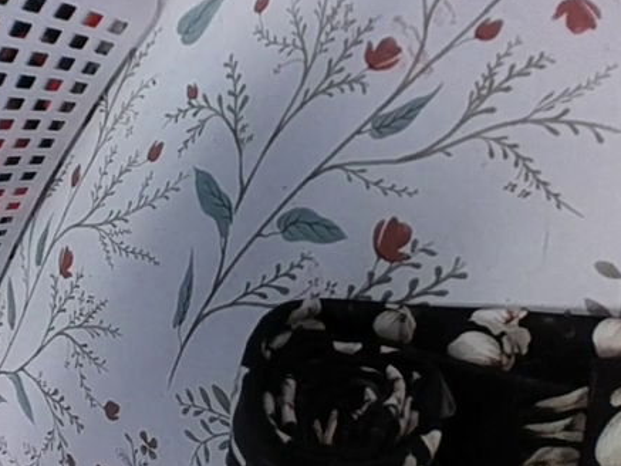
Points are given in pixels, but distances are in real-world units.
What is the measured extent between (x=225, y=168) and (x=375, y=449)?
0.110 m

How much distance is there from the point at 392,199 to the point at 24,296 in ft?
0.719

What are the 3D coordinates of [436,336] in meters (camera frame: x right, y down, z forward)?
(0.031, 0.025, 0.114)

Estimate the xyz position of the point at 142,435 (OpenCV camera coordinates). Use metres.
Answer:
(-0.068, 0.081, 0.176)

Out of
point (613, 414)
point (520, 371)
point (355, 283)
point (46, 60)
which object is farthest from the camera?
point (46, 60)

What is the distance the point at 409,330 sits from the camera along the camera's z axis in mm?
118

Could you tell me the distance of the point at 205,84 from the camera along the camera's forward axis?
16.9 centimetres

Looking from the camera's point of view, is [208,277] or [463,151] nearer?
[463,151]

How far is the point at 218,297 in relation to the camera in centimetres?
15.7

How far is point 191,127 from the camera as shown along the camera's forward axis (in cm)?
17.1

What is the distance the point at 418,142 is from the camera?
0.124 m

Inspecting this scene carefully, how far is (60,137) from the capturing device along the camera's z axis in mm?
197

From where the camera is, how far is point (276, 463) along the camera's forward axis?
0.068 metres

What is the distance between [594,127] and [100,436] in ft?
0.725

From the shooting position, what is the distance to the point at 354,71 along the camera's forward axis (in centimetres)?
13.6

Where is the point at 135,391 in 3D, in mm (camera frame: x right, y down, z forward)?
(-70, 63, 179)

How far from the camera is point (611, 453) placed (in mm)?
78

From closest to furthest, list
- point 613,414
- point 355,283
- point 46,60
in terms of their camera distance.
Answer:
point 613,414, point 355,283, point 46,60

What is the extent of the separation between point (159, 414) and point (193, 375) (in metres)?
0.027

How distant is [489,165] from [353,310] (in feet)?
0.164

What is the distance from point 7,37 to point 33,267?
0.141m

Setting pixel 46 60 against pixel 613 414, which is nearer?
pixel 613 414

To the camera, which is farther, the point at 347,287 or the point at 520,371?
the point at 347,287
